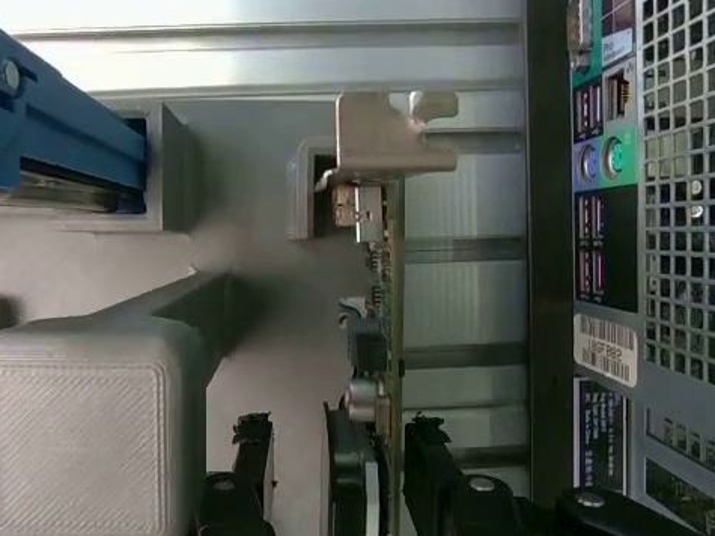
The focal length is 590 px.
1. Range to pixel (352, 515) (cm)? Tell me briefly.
From the lens, pixel (352, 515) is about 14.4 centimetres away.
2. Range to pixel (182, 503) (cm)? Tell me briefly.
From the lens, pixel (182, 503) is about 7.5 centimetres away.
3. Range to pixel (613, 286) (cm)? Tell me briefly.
From the lens, pixel (613, 286) is about 18.7 centimetres away.
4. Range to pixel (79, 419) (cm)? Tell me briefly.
From the lens, pixel (79, 419) is about 7.1 centimetres away.
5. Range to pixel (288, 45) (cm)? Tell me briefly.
From the lens, pixel (288, 45) is about 21.2 centimetres away.
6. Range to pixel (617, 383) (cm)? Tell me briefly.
From the lens, pixel (617, 383) is about 18.6 centimetres away.
